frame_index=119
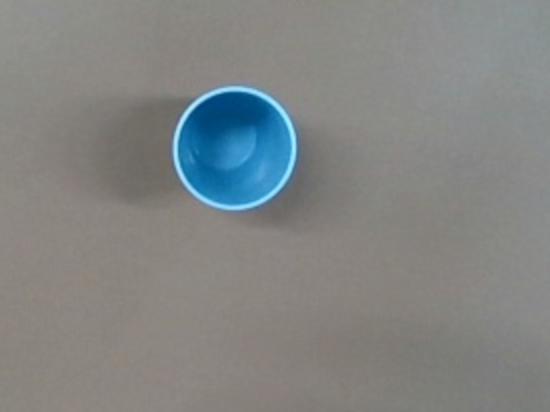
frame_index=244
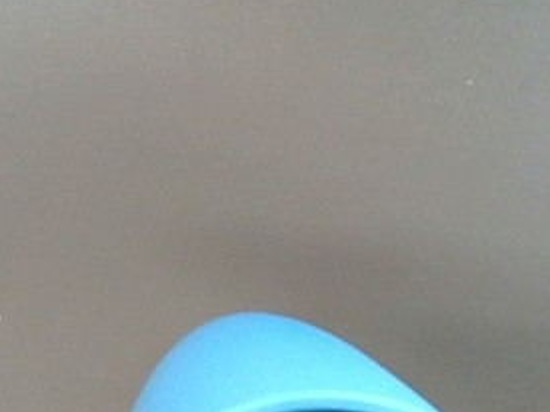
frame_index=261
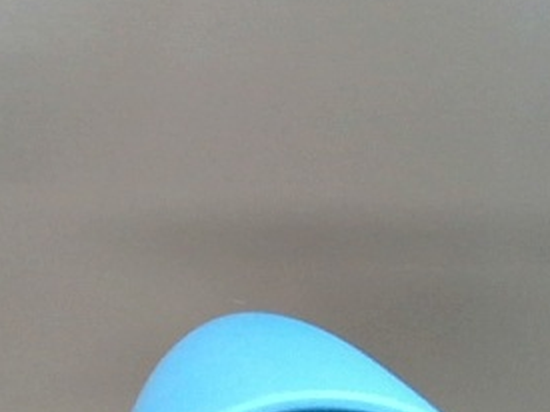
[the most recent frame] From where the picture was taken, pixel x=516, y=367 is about 55.6 centimeters away.
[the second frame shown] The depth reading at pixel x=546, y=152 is 51.6 centimeters.
